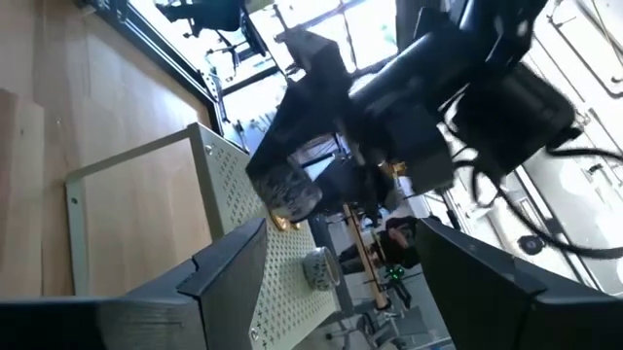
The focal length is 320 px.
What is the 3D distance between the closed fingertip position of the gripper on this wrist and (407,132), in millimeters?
131

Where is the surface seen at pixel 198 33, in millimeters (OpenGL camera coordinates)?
(-1133, 1342, -2945)

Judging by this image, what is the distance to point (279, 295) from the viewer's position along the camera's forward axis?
0.330 meters

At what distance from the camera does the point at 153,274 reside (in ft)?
1.248

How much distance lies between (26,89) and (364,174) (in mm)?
347

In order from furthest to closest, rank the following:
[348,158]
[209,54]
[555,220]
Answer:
[209,54] > [555,220] > [348,158]

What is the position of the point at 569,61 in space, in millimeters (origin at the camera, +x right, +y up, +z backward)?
(2167, 986, -2686)

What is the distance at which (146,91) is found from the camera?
0.519 metres

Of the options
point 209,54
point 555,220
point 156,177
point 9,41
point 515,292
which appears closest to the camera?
point 515,292

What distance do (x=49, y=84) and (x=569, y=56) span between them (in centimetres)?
351.5

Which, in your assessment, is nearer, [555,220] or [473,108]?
[473,108]

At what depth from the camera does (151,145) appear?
12.36 inches

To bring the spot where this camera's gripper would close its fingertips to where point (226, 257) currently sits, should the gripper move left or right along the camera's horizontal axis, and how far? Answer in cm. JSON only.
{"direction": "left", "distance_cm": 3.2}

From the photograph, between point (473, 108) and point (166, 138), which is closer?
point (473, 108)

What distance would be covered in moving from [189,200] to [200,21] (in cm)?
281.8

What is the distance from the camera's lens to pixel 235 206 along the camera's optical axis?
0.314 metres

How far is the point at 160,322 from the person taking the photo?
4.5 centimetres

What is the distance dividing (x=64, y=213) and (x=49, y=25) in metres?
0.240

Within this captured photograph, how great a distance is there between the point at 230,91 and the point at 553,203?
3645 mm

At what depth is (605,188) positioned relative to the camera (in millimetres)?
2707

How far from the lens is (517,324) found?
0.200ft

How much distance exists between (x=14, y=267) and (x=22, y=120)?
143 mm

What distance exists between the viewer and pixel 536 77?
9.32 inches

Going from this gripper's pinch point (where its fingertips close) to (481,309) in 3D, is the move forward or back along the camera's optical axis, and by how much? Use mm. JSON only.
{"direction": "back", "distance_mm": 38}

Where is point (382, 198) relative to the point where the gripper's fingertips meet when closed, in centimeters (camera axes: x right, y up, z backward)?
(4.7, -0.2, -17.5)

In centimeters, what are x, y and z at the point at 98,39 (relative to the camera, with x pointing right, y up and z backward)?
(-31.9, 19.8, -45.1)

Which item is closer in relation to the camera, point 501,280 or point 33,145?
point 501,280
